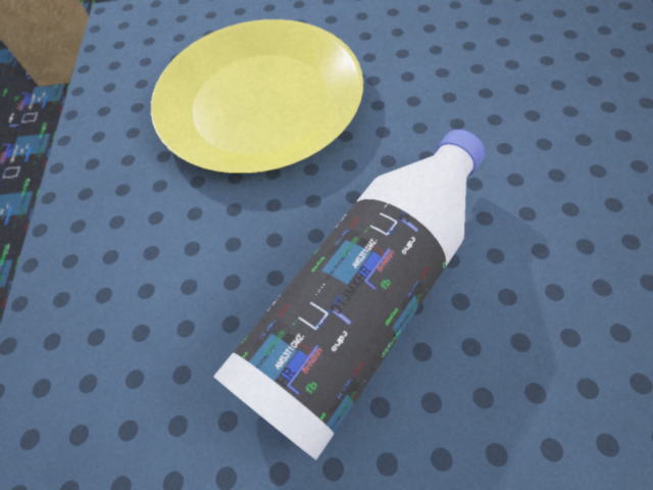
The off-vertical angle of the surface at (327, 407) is 36°.
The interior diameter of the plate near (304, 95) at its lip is 175 mm.
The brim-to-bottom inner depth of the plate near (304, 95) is 15 mm.
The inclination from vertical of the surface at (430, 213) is 65°.
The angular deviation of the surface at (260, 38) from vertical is 63°.
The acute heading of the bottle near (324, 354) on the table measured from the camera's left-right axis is 54°.
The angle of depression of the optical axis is 61°.
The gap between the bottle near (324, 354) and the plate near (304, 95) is 62 mm.
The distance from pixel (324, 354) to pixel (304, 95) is 249 mm.
